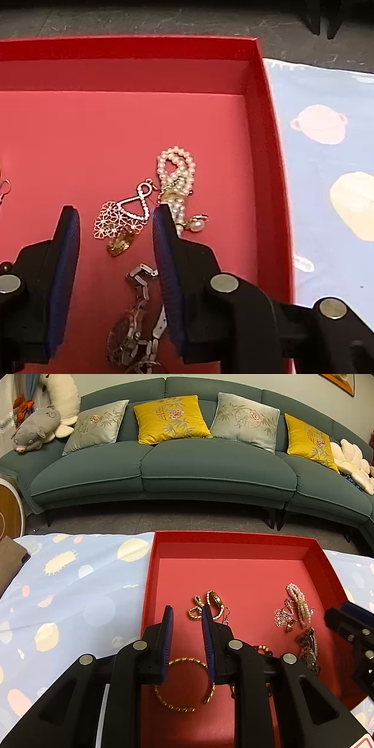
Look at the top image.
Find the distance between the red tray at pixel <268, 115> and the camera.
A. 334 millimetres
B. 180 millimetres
B.
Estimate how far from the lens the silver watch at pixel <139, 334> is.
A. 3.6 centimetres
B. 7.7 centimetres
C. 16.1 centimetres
C.
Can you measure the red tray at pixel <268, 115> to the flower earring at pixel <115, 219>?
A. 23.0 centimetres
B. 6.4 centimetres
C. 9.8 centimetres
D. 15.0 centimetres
C.
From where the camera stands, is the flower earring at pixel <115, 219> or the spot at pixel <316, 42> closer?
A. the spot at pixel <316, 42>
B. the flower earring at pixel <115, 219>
B.
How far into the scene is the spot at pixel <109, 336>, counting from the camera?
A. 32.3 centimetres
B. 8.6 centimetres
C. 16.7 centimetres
C.
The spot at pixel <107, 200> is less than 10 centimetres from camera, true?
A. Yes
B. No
B.
